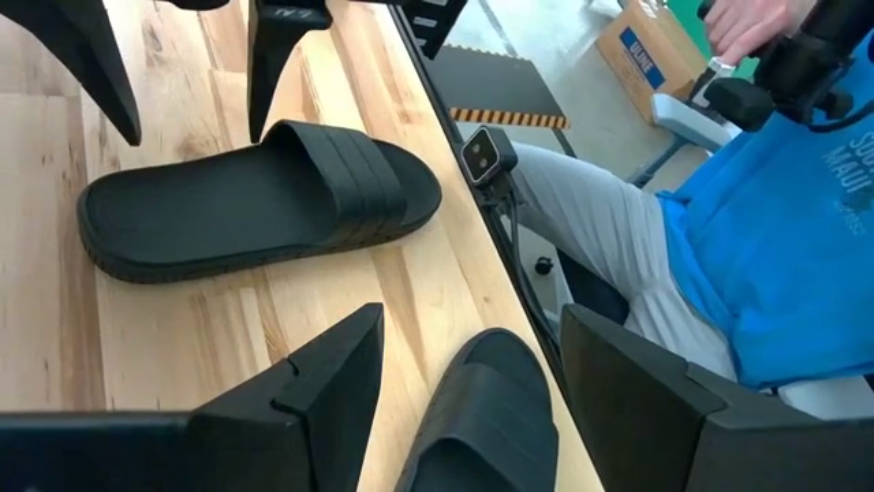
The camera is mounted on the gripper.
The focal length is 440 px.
The off-center distance of the black slide at [243, 200] from the gripper centerline is 0.149 m left.
For the fingertips to be even with the black slide at [243, 200], the arm must advance 0.206 m.
